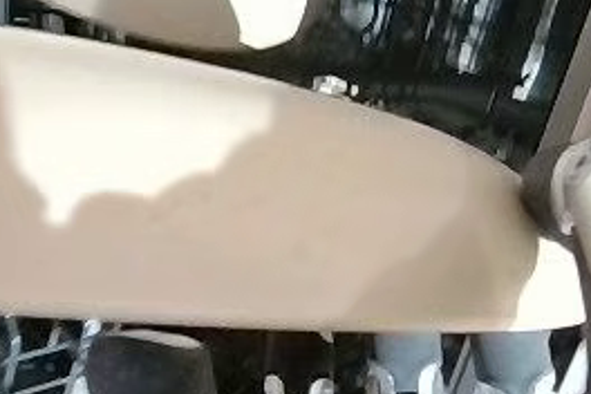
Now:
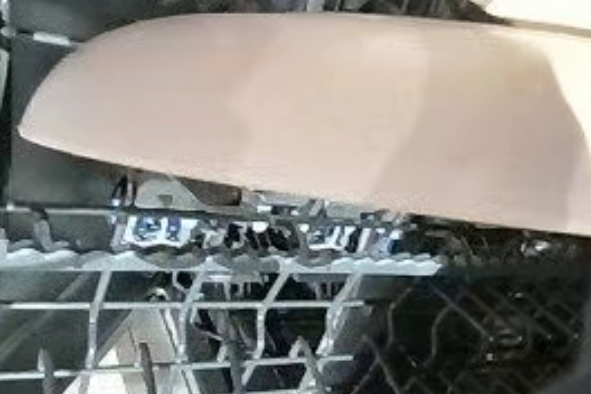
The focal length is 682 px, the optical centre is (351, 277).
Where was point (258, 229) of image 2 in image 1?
out of view
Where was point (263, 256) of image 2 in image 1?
out of view
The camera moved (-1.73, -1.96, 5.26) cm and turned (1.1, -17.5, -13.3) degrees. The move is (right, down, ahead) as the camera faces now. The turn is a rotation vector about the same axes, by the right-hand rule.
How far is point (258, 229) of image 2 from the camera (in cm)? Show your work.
In image 1: out of view, so can't triangulate
Depth ≈ 23.0 cm
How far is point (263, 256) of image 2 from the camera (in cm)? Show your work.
In image 1: out of view, so can't triangulate
Depth ≈ 23.2 cm
